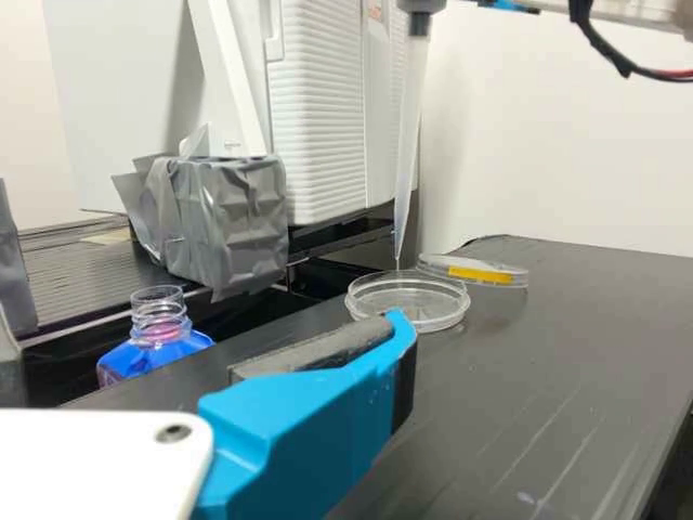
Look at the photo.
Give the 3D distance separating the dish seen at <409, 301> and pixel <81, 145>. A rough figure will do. 495 millimeters
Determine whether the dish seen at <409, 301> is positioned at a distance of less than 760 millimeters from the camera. yes
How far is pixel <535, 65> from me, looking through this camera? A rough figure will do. 631 millimeters
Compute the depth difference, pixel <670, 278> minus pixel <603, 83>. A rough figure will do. -163 millimeters
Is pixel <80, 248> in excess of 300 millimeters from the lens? yes
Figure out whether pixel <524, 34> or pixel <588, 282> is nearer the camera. pixel <588, 282>
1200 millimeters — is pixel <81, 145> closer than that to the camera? yes
